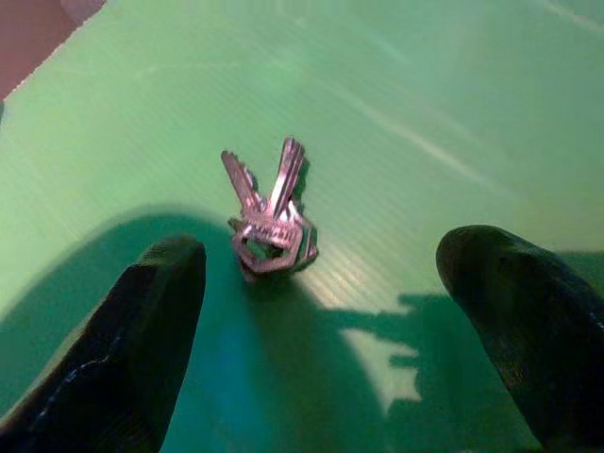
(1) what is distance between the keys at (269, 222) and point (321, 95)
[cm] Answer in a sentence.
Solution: Measured in 3D, the distance from the keys at (269, 222) to point (321, 95) is 5.0 cm.
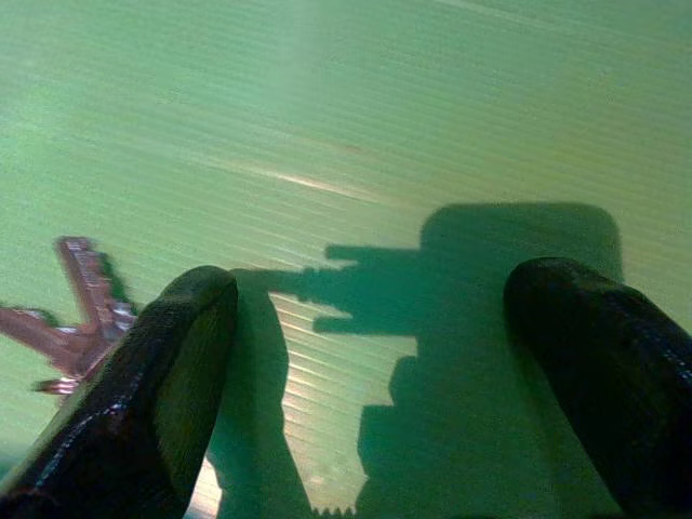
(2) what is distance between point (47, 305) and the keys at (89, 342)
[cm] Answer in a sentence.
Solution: Measured in 3D, the distance from point (47, 305) to the keys at (89, 342) is 1.5 cm.
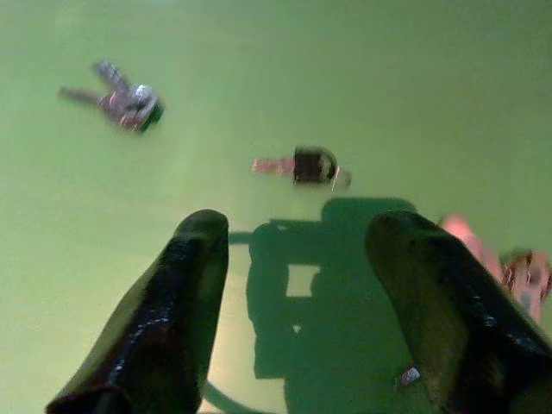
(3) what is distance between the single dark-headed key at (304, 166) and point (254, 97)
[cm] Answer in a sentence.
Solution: Measured in 3D, the distance from the single dark-headed key at (304, 166) to point (254, 97) is 4.4 cm.
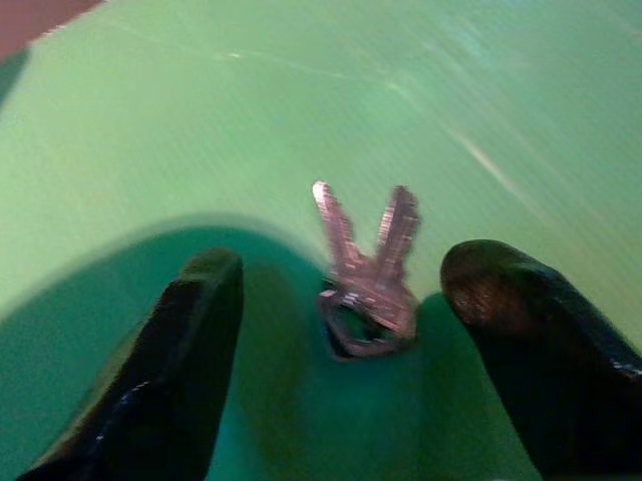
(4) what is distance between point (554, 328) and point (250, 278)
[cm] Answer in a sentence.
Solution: Measured in 3D, the distance from point (554, 328) to point (250, 278) is 7.3 cm.
